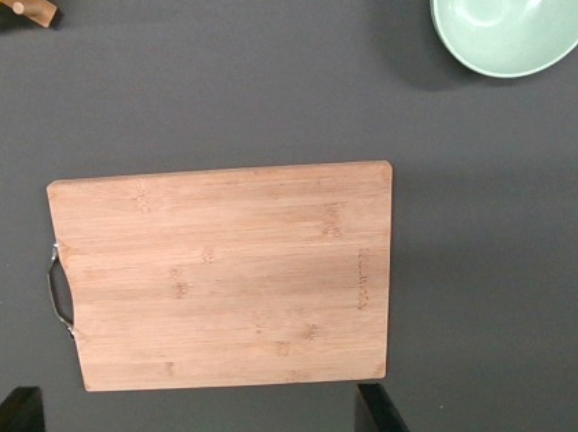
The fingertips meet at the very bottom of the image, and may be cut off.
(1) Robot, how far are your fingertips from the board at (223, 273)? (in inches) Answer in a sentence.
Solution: The separation between the fingertips and the board at (223, 273) measures 14.6 inches.
